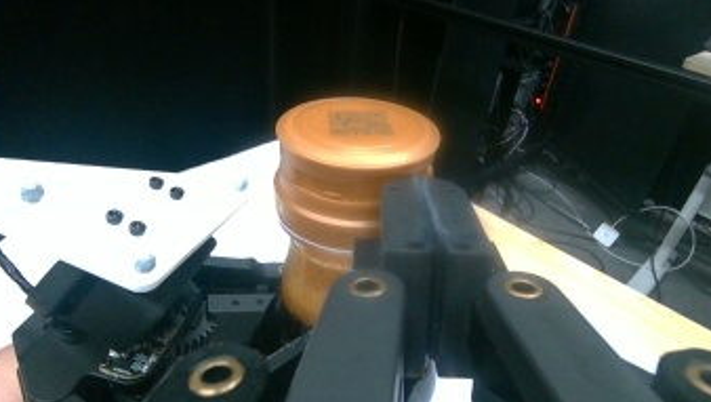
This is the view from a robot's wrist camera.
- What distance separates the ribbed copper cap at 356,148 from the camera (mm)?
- Around 103 mm.
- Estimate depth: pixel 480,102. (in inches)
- Around 58.9 in.
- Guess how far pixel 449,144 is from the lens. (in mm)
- Around 1601 mm.
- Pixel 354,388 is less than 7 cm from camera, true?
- Yes.
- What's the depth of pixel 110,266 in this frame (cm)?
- Around 11.6 cm.
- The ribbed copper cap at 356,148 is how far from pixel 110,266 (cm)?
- Around 6.8 cm.
